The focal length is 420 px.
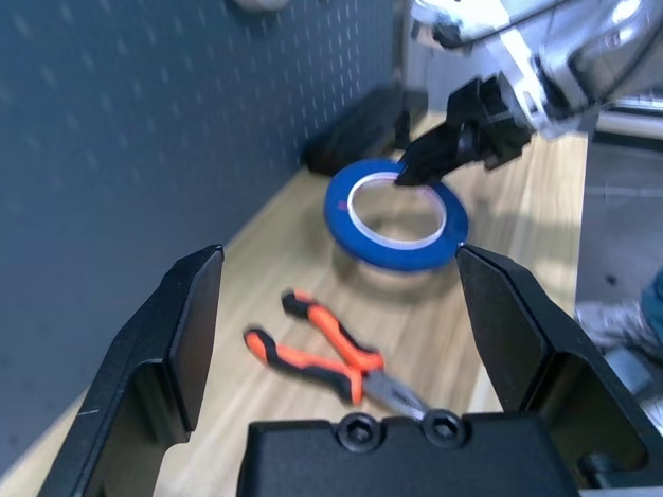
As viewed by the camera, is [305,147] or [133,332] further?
[305,147]

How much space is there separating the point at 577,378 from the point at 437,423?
36mm

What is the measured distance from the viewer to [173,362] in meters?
0.08

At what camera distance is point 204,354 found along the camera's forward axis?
10.6 centimetres

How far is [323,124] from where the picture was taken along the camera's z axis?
533 millimetres

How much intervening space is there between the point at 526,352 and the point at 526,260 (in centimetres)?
33.5

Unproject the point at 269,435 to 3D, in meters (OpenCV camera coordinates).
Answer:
(-0.009, 0.027, 0.060)

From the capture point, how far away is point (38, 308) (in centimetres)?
26.3

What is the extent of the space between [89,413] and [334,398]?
9.72 inches

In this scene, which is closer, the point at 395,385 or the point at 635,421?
the point at 635,421

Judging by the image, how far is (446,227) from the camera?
35.2 cm

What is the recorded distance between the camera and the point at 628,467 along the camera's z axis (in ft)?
0.22

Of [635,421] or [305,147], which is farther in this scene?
[305,147]

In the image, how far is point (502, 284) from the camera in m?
0.10

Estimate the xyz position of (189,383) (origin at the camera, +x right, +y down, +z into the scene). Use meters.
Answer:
(-0.031, 0.029, 0.090)

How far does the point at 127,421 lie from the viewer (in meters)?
0.07

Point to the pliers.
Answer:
(356, 357)

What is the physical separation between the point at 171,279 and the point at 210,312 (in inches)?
0.63
